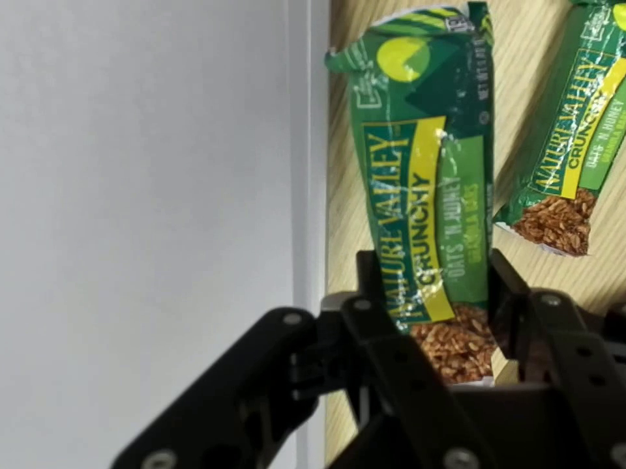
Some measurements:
Question: The granola bar near (426,163) is how far from the camera? Use millimeters.
Answer: The granola bar near (426,163) is at a depth of 133 mm.

Question: Given 82 mm, is the spot at (462,184) nearer the camera than that?
Answer: no

Question: What is the distance between the camera and the spot at (235,111)? Use millimeters.
Answer: The estimated depth of the spot at (235,111) from the camera is 243 mm.

Question: From the camera, how far is the spot at (197,383)? Use millimeters.
Answer: The range from the camera to the spot at (197,383) is 97 mm.

Question: What's the camera's distance to the spot at (298,204)? Use millimeters.
Answer: In this image, the depth of the spot at (298,204) is roughly 257 mm.

Question: What is the distance between the camera and the spot at (11,271)? Use millimeters.
Answer: From where the picture was taken, the spot at (11,271) is about 287 mm away.

Question: what is distance of the spot at (339,90) to the camera
Use millimeters.
Answer: In this image, the depth of the spot at (339,90) is roughly 238 mm.

